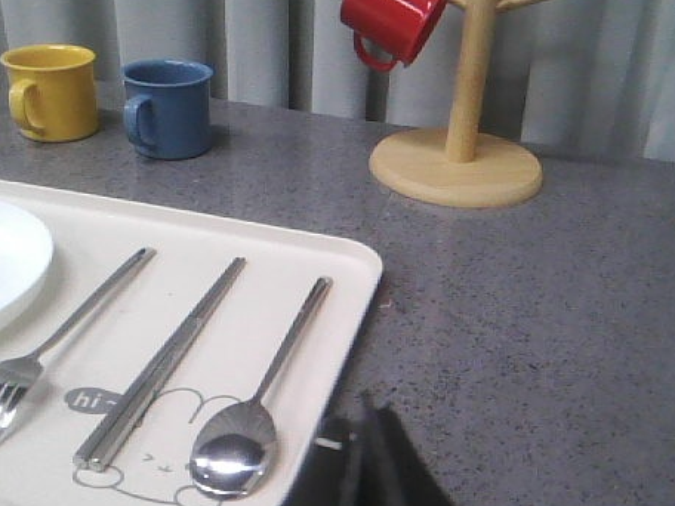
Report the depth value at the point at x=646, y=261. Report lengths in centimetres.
The point at x=646, y=261 sits about 51.4 cm away.

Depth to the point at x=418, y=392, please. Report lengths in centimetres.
It's roughly 38.0 cm from the lens.

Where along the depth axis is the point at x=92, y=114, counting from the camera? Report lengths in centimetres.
66.7 cm, roughly.

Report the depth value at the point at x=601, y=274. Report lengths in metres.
Depth: 0.495 m.

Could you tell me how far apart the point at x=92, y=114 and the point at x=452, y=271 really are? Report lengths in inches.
About 14.7 in, straight-line.

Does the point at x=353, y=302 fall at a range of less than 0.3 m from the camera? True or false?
false

